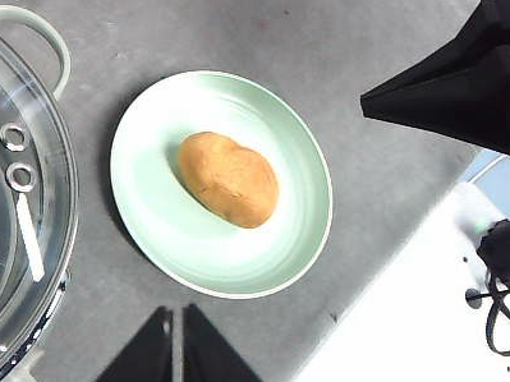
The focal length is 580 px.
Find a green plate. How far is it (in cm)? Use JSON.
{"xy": [224, 259], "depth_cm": 48.9}
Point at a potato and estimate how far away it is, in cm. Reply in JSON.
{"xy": [226, 175], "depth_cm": 47.4}
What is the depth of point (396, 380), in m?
0.504
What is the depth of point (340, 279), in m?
0.522
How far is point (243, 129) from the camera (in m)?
0.543
